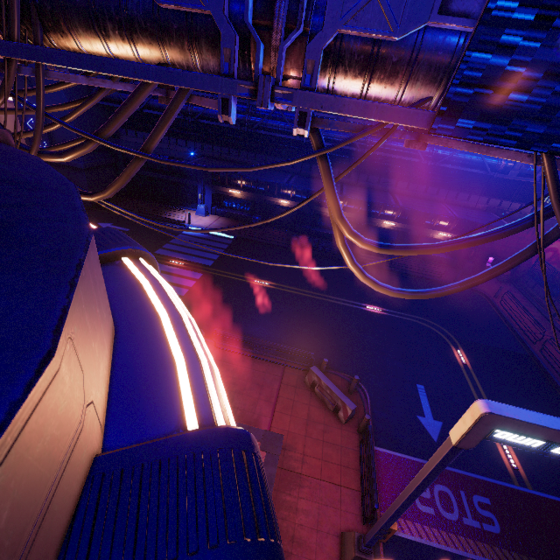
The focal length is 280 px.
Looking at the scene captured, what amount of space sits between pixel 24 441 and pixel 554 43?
467 cm

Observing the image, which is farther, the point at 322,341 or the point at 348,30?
the point at 322,341

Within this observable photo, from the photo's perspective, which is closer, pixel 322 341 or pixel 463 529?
pixel 463 529

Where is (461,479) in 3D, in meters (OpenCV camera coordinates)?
(6.89, 7.56, 10.63)

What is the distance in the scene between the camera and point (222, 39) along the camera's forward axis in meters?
3.49

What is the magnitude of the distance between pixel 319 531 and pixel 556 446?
7232 millimetres

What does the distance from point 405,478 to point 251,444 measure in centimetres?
1216

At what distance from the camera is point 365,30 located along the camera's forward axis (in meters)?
3.19

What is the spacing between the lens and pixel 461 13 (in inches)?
120

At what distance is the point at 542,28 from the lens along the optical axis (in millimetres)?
2646

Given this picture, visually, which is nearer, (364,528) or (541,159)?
(541,159)

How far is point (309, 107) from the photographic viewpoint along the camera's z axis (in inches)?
143

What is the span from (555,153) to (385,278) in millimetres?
20826

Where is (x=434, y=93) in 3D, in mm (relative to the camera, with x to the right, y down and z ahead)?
(2096, -2536, 3801)

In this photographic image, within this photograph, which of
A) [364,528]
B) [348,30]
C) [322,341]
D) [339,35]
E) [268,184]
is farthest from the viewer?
[268,184]

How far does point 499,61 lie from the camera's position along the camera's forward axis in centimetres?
288

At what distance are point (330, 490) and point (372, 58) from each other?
11626 millimetres

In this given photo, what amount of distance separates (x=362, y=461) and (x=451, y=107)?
37.3 feet

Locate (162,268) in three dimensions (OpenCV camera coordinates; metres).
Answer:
(-8.34, -0.84, 19.84)

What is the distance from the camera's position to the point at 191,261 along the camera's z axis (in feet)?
69.6

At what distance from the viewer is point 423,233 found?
2617cm

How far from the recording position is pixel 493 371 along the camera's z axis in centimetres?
1584

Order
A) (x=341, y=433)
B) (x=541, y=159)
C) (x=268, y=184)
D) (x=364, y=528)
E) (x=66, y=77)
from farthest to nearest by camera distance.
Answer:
1. (x=268, y=184)
2. (x=341, y=433)
3. (x=364, y=528)
4. (x=66, y=77)
5. (x=541, y=159)
